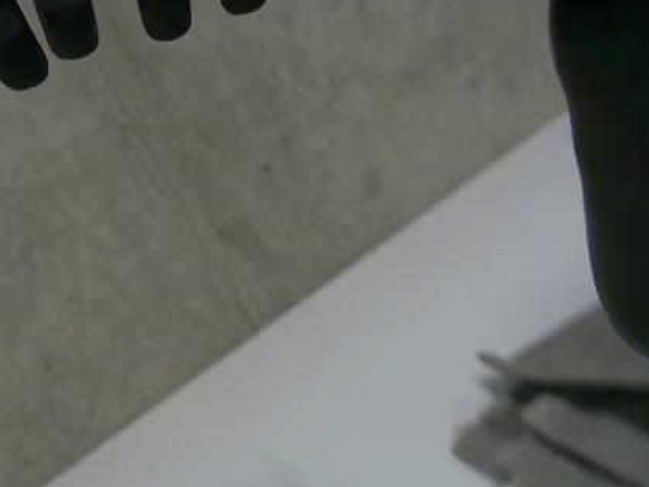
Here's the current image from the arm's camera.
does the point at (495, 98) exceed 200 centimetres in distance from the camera no
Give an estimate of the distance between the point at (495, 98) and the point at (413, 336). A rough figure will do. 46 centimetres
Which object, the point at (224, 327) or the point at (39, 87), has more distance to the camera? the point at (224, 327)
